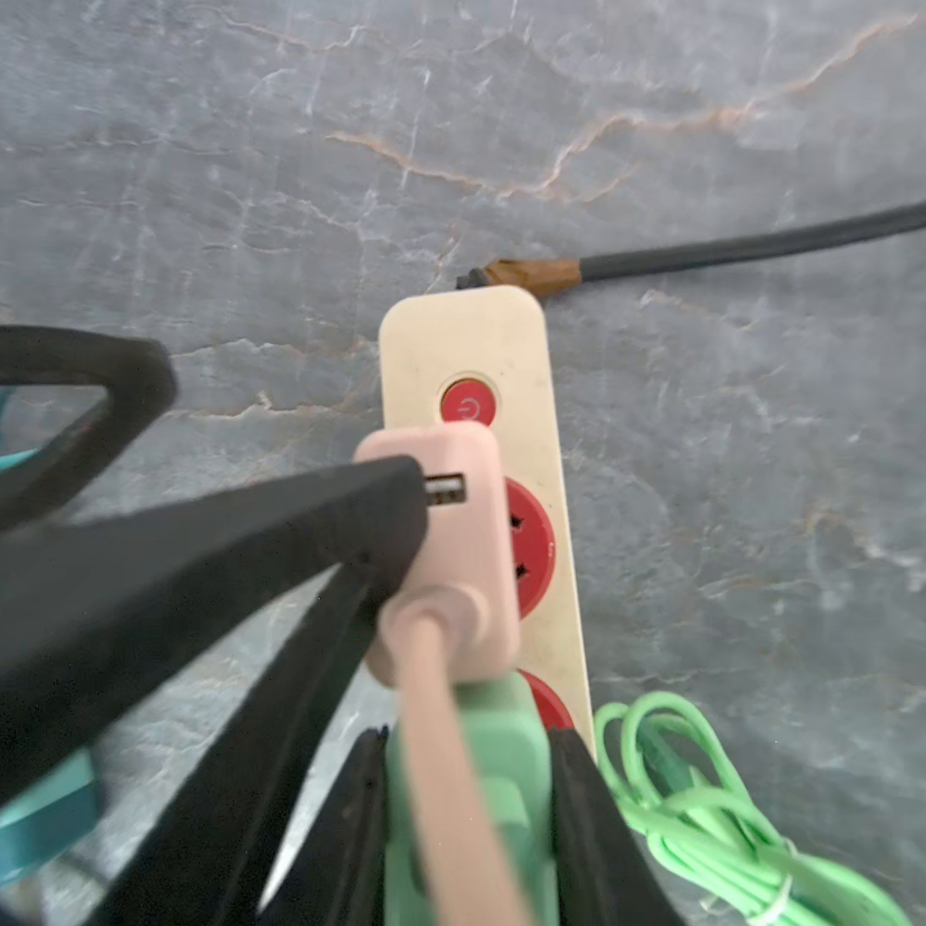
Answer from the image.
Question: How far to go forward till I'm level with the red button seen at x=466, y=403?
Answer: 6.7 cm

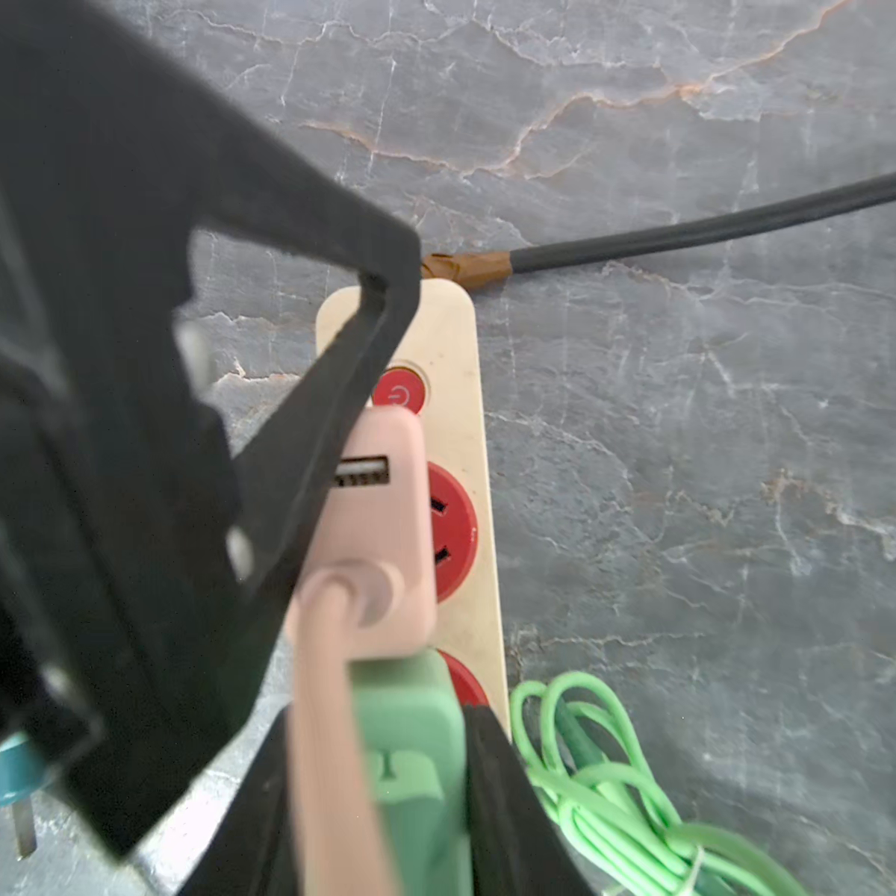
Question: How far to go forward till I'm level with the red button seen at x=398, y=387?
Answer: 6.7 cm

